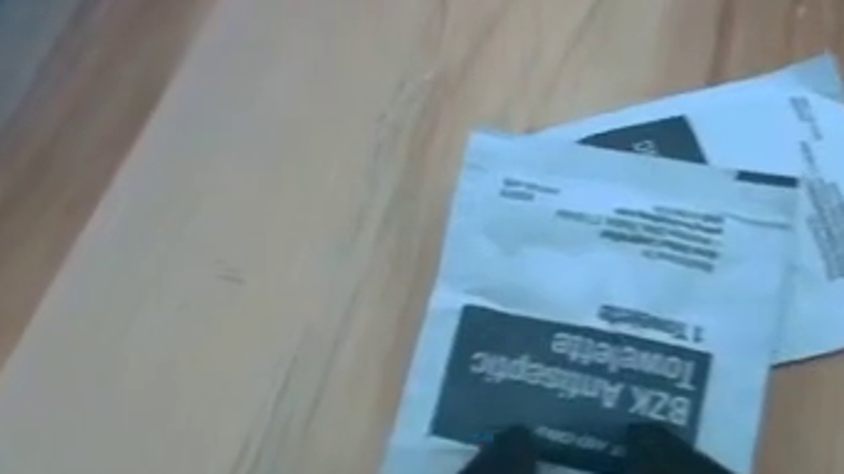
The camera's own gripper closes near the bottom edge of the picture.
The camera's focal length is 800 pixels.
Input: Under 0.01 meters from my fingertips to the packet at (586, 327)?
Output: No.
